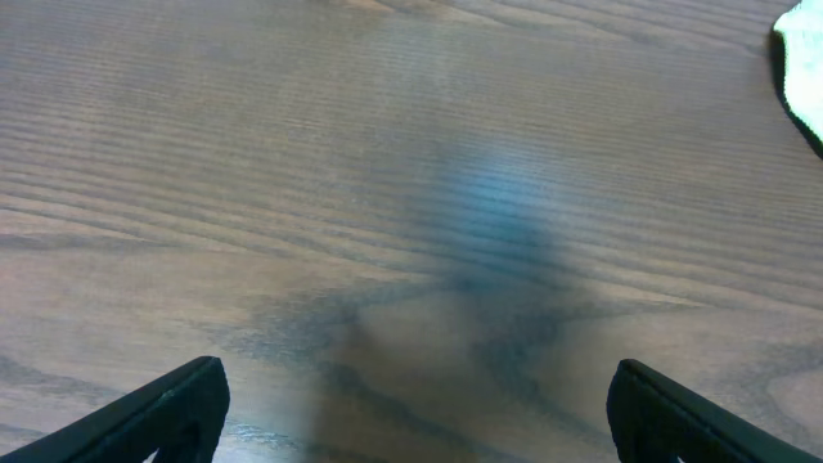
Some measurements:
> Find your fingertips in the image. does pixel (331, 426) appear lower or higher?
Pixel (331, 426) is lower in the image.
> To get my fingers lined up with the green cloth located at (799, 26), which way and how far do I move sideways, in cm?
Around 27cm right.
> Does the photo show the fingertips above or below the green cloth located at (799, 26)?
The fingertips appear below the green cloth located at (799, 26) in the photo.
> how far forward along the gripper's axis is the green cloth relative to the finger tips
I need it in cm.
Approx. 25cm.
